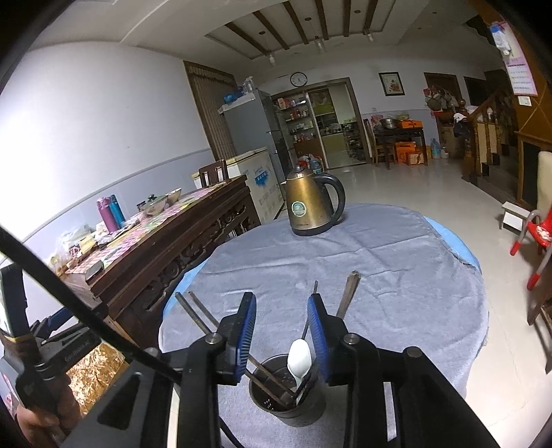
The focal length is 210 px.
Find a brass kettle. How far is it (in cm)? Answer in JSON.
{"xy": [311, 213], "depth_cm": 66.6}
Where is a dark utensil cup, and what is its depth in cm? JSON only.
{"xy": [311, 408], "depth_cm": 18.6}
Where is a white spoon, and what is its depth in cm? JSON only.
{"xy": [299, 361], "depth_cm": 21.0}
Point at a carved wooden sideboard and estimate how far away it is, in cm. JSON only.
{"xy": [137, 285], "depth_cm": 49.3}
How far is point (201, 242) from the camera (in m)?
0.789
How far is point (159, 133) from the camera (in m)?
1.653
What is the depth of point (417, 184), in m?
2.361
